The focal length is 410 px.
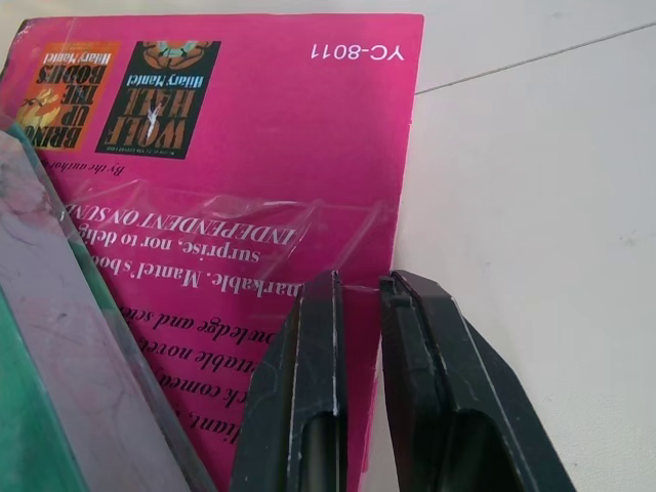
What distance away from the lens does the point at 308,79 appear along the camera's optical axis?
0.129 metres

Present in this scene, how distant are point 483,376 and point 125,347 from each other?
0.086m

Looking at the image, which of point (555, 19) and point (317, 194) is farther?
point (555, 19)

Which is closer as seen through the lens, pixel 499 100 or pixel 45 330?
pixel 45 330

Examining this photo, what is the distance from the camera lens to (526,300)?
128 millimetres

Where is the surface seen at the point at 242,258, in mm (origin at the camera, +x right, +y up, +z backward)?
(-23, -3, -114)

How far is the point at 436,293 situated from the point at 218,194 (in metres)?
0.073

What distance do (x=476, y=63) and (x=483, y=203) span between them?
0.212 feet

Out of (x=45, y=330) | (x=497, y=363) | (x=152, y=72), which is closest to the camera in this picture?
(x=497, y=363)

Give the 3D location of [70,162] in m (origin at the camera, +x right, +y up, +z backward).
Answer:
(-0.085, 0.029, -0.135)

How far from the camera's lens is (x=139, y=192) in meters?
0.126

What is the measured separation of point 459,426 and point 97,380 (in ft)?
0.268

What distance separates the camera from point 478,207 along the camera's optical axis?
139 millimetres

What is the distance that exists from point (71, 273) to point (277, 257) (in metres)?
0.060

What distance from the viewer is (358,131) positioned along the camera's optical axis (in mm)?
122

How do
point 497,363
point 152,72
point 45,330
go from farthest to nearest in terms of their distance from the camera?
point 152,72
point 45,330
point 497,363

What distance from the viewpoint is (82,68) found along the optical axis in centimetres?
14.7

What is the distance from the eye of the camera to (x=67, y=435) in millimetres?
87

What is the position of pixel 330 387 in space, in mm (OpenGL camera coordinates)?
(1, -21, -61)

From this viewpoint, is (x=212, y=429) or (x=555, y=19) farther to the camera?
(x=555, y=19)

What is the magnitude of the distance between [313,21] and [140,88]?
0.064 m

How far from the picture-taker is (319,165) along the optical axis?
0.120 metres

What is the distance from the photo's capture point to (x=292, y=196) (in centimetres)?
11.8
